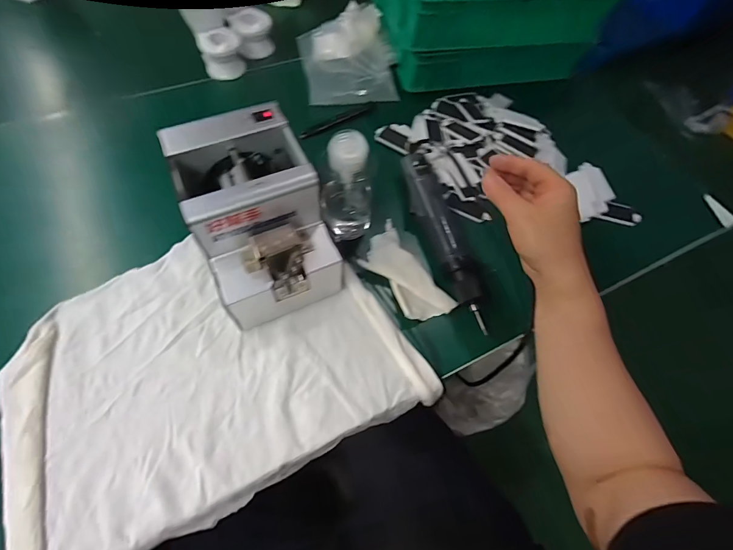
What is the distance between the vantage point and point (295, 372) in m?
0.389

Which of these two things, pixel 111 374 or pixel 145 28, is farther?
pixel 145 28

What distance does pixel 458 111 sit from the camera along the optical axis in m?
0.584

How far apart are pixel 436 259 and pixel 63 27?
0.845 m

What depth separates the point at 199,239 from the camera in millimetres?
330

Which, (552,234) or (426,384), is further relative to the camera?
(426,384)

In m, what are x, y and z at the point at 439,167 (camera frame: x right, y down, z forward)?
(0.108, -0.161, 0.533)

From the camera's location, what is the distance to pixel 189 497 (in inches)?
13.19

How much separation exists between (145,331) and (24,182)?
491 millimetres

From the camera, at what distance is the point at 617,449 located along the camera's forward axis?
12.23 inches

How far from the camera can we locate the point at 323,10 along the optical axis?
70.0 centimetres

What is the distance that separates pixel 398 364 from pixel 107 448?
0.979 ft

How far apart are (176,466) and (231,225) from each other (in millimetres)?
237

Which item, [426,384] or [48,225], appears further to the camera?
[48,225]

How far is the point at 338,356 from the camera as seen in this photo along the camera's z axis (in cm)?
40.6

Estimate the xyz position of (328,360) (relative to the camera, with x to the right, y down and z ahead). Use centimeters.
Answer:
(-4.3, 9.6, 40.4)

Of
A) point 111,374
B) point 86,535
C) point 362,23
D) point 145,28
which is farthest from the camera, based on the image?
point 362,23

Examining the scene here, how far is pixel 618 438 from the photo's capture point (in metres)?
0.310

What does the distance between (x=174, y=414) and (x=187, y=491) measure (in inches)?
2.86

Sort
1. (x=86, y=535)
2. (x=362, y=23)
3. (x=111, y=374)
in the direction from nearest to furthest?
(x=86, y=535) < (x=111, y=374) < (x=362, y=23)

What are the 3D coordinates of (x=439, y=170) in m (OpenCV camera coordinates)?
(0.108, -0.157, 0.532)

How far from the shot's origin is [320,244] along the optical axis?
1.240 ft

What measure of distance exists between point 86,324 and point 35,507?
0.169 metres
